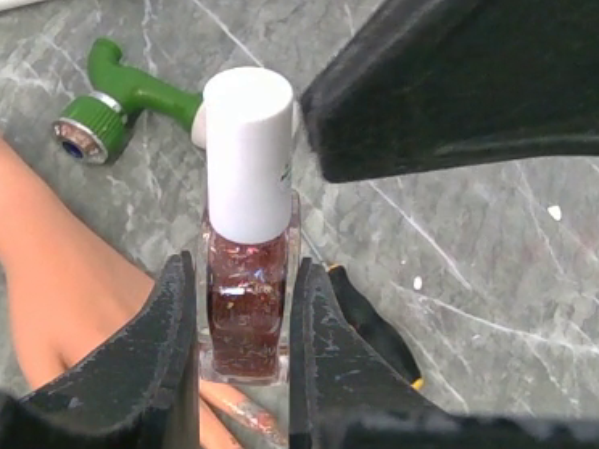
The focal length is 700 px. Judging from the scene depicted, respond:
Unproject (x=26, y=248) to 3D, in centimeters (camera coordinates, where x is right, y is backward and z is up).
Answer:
(-14.5, -36.6, -1.3)

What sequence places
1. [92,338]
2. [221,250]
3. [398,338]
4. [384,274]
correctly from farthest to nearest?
[384,274], [398,338], [92,338], [221,250]

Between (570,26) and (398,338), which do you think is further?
(398,338)

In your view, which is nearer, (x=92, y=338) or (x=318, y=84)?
(x=318, y=84)

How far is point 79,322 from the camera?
1.172ft

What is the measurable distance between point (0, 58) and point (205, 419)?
1.411 ft

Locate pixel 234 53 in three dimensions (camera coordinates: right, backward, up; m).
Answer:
(-0.046, -0.481, 0.120)

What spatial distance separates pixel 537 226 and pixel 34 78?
13.66 inches

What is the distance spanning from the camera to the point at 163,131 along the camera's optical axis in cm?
45.4

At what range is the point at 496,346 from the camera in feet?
1.374

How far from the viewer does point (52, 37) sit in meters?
0.475

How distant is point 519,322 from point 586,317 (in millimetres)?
43

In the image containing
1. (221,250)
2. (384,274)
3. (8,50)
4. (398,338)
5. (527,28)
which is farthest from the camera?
(8,50)

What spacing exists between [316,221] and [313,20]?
0.514 feet

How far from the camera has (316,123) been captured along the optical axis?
0.268 ft

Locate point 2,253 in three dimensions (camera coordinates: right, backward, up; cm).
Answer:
(-15.9, -36.9, -1.5)

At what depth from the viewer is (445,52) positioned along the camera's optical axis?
0.245ft

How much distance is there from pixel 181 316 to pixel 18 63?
0.417 metres

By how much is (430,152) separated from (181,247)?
35.3cm

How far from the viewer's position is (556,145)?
8.6cm

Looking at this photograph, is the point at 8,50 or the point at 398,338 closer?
the point at 398,338

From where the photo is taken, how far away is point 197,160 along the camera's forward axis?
44.8cm

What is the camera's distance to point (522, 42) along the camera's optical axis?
7.5 centimetres
